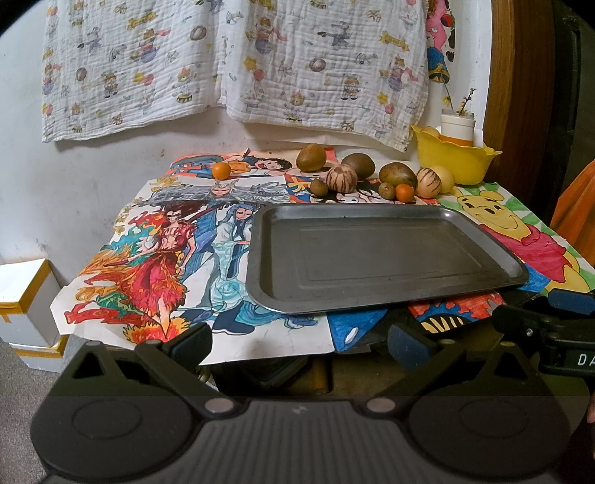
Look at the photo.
Measured in 3D, the distance from the point at x=134, y=83 to the point at x=349, y=306 is 62.9 centimeters.
The depth of the point at x=349, y=306 is 20.2 centimeters.
Seen from the camera, the point at x=331, y=200 lies at a depth of 41.3 centimeters.
